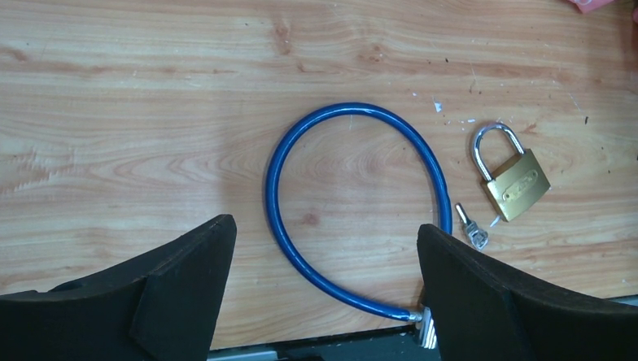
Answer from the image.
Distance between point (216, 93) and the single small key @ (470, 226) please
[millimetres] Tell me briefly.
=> Straight-line distance, point (216, 93) to the single small key @ (470, 226): 284 mm.
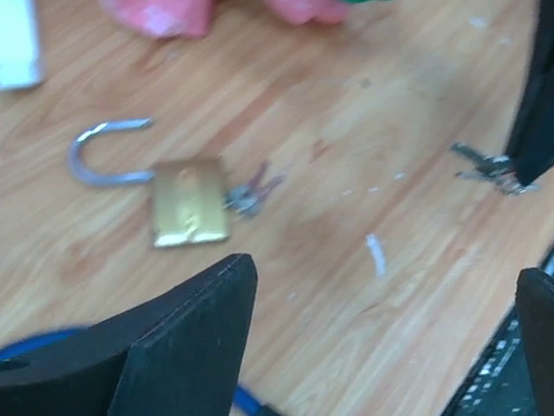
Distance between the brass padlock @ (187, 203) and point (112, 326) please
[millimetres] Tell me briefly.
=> Straight-line distance, the brass padlock @ (187, 203) to point (112, 326): 318 mm.
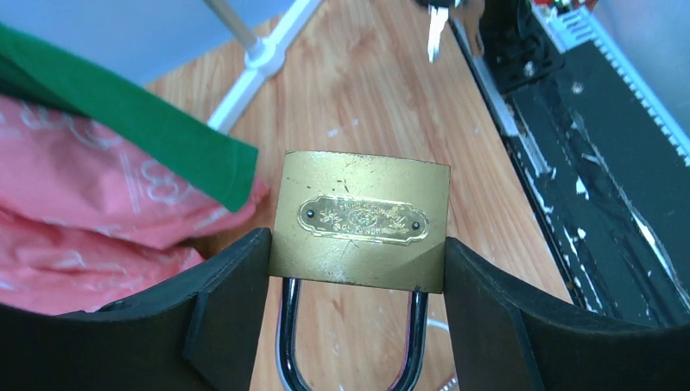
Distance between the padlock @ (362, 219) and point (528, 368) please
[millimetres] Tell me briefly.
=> Straight-line distance, the padlock @ (362, 219) to point (528, 368): 78 mm.
